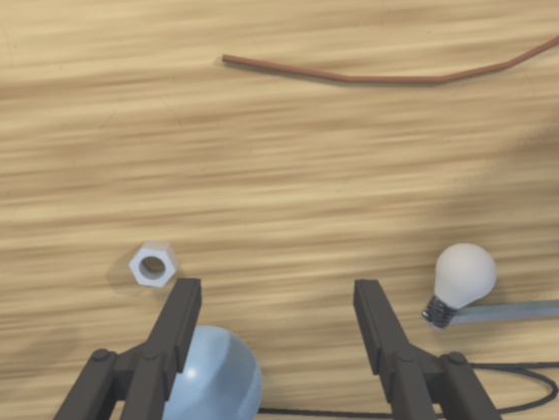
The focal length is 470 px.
The distance between the lens and point (541, 319) is 25 cm.
The vector from point (541, 319) to point (86, 158) has a length of 25 cm.
The nut seen at (149, 273) is at a depth of 23 cm.
The z-distance from the camera to the ball seen at (213, 392) is 20 cm.
The estimated depth of point (130, 70) from the camera is 20 cm.
The bulb seen at (459, 282) appears at a camera distance of 22 cm.
The distance from point (204, 247) to the bulb seen at (459, 282) is 12 cm.
